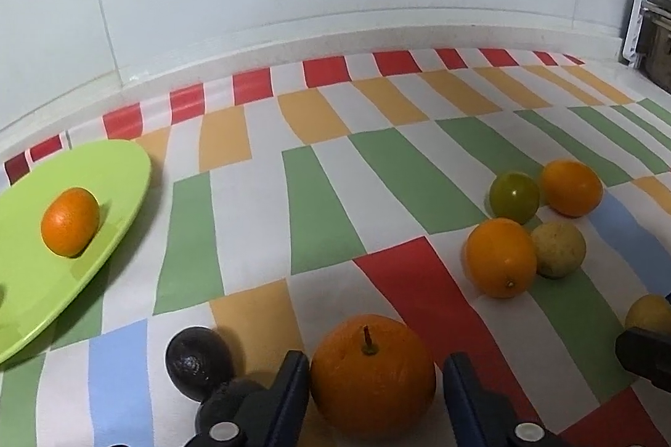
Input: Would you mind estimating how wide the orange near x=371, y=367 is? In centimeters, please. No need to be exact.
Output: 4 centimeters
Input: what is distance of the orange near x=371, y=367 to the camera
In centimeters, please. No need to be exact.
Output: 10 centimeters
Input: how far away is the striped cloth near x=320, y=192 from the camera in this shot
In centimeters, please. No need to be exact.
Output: 21 centimeters
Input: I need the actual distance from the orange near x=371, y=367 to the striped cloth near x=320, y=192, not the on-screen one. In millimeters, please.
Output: 134 millimeters
